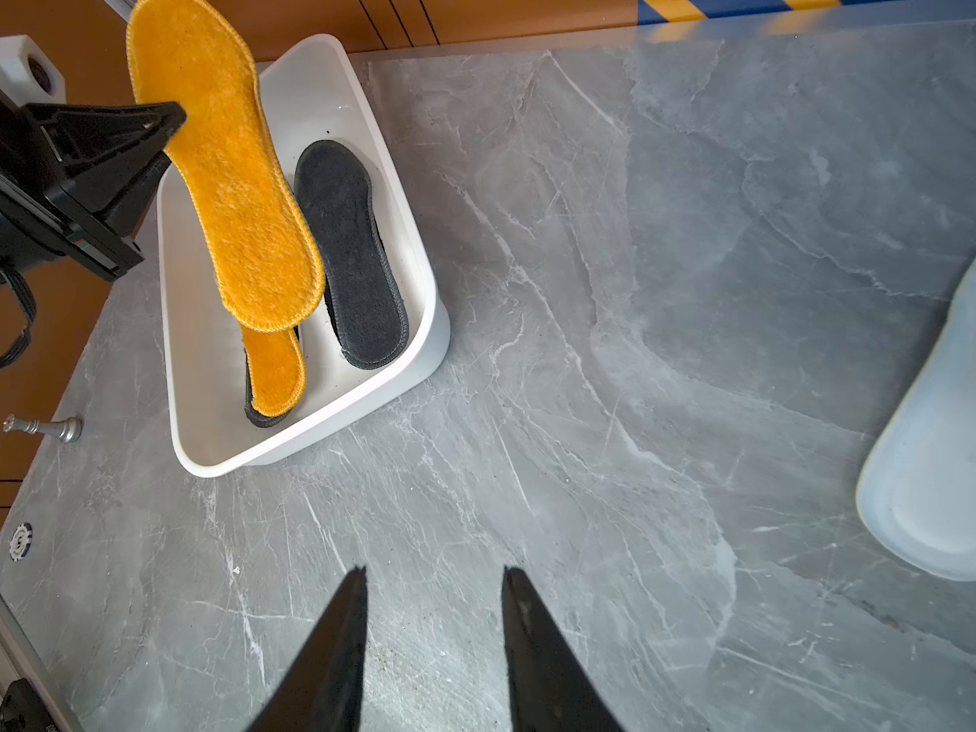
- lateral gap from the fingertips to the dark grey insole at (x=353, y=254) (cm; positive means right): -8
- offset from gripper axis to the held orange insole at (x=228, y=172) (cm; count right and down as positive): (-13, -7)
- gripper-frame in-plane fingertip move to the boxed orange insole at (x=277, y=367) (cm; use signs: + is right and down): (-14, 8)
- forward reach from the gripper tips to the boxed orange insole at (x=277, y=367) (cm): 26
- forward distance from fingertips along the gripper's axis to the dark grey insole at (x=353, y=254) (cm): 31
